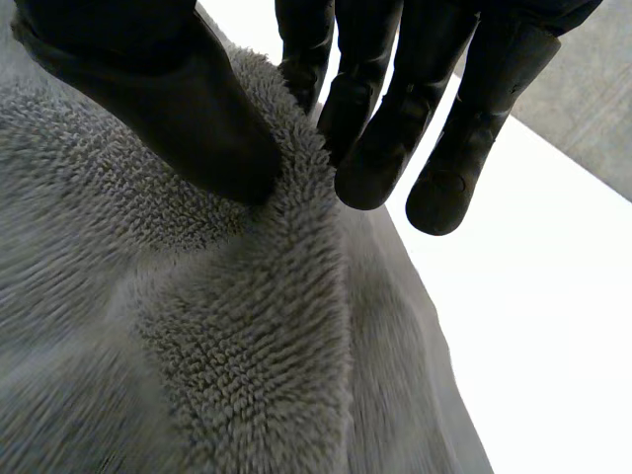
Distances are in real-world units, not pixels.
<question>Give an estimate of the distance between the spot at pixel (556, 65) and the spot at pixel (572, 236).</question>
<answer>The distance is about 33.6 cm.</answer>
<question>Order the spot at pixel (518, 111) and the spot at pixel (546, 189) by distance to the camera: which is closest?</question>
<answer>The spot at pixel (546, 189) is closest.</answer>
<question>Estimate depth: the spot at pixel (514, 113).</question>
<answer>Roughly 60.5 cm.</answer>
